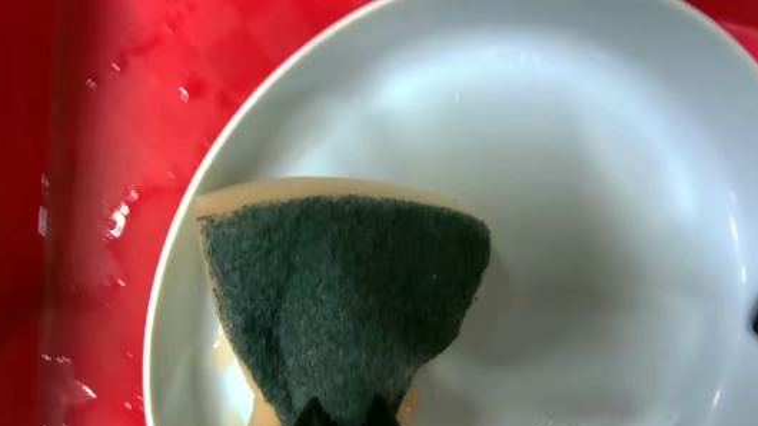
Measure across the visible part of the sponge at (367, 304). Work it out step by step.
Physical span ~ 4.7 cm
Endpoints: (218, 308), (471, 302)
Apparent span = sqrt((471 - 218)**2 + (308 - 302)**2) = 253 px
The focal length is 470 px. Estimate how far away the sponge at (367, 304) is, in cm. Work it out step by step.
Distance from the camera = focal length * physical span / apparent span = 470 * 4.7 / 253 = 8.7 cm
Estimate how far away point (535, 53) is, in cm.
11.8
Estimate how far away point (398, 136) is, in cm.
11.8
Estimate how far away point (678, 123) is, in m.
0.131
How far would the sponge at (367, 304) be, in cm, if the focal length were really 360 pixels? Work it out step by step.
Distance from the camera = focal length * physical span / apparent span = 360 * 4.7 / 253 = 6.7 cm
